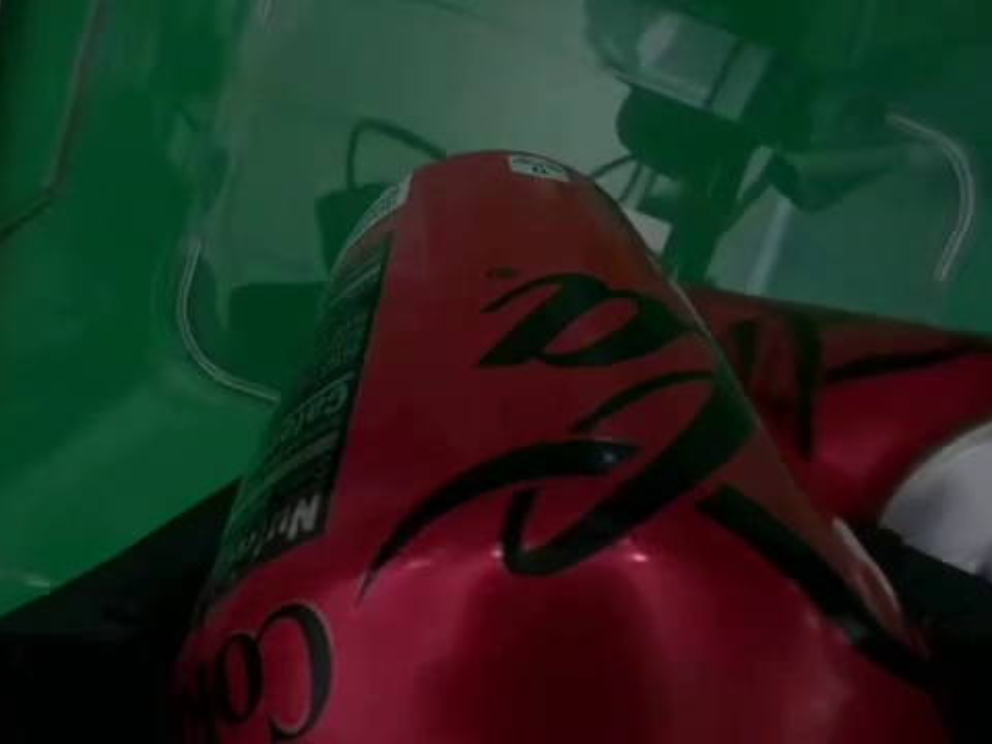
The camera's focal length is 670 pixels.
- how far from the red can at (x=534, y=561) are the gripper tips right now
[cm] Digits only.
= 5.8
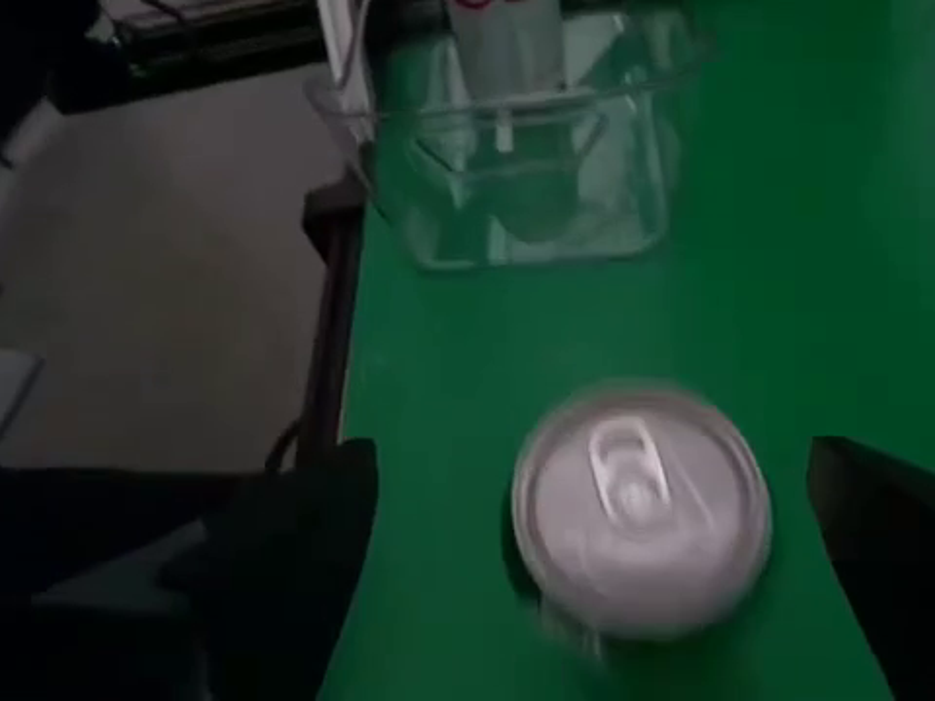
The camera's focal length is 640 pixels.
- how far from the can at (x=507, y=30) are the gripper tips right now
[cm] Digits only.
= 33.1
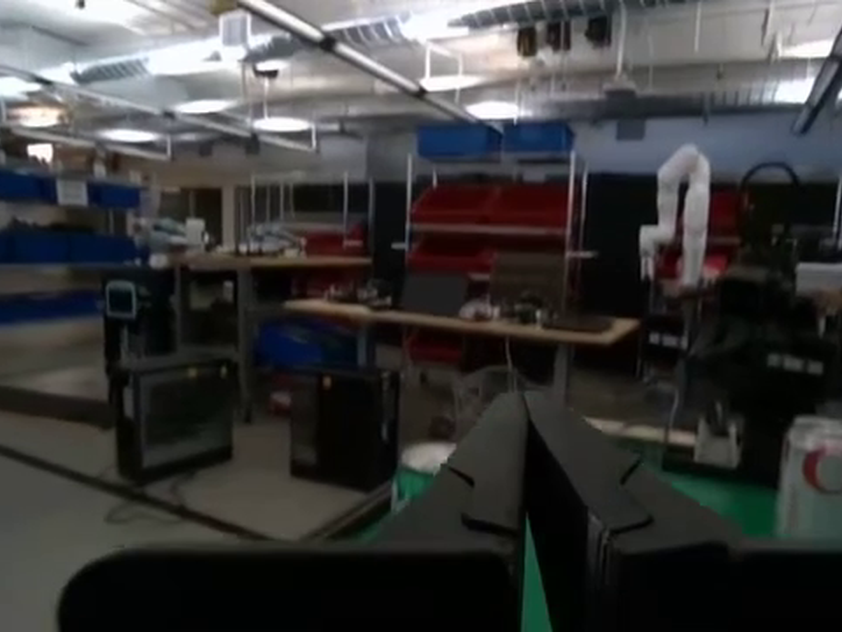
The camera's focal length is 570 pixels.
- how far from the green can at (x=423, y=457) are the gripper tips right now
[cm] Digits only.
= 31.0
